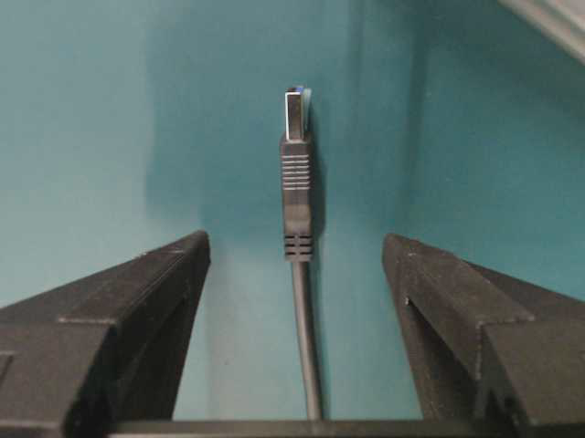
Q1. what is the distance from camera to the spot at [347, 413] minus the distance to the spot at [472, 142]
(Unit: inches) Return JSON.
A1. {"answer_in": 1.0}

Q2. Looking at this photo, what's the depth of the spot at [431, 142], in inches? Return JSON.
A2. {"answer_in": 6.5}

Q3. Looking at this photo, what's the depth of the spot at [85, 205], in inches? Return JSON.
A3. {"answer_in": 6.7}

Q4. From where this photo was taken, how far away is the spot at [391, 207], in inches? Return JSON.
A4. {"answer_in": 6.7}

